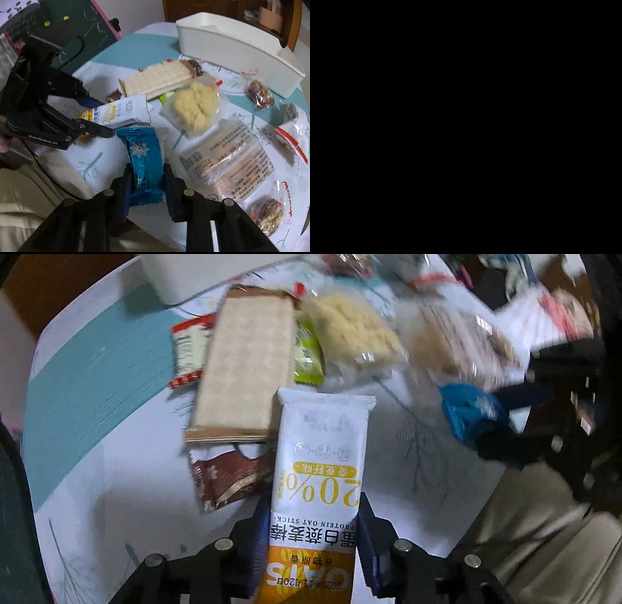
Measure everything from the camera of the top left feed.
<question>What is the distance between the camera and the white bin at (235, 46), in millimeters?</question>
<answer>198</answer>
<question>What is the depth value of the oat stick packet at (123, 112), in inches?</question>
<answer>6.8</answer>
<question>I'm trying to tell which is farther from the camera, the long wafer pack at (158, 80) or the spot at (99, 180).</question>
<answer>long wafer pack at (158, 80)</answer>
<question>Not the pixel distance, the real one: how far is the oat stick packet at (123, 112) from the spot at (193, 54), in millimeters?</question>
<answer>230</answer>
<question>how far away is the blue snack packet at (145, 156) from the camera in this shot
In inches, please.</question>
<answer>4.5</answer>
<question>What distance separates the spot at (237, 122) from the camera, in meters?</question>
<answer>0.134</answer>
